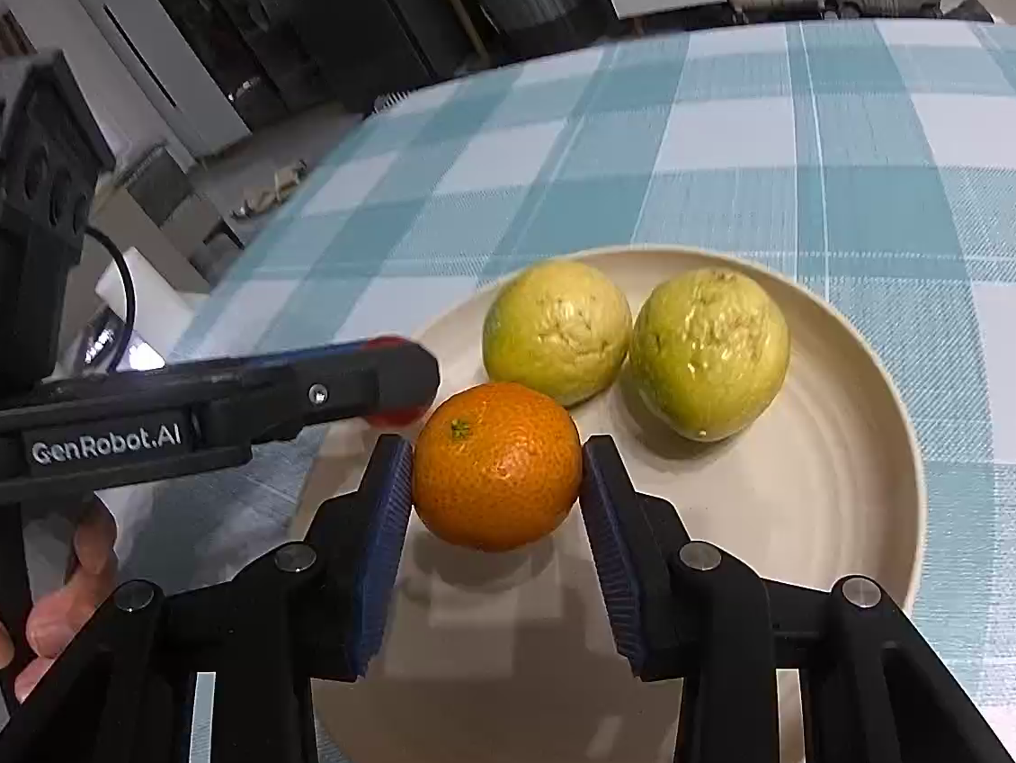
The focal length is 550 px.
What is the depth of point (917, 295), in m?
0.159
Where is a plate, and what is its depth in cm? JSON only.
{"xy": [501, 717], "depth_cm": 12.8}
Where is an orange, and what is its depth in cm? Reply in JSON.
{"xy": [495, 457], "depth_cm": 11.4}
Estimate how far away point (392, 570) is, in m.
0.093
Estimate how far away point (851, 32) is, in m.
0.291
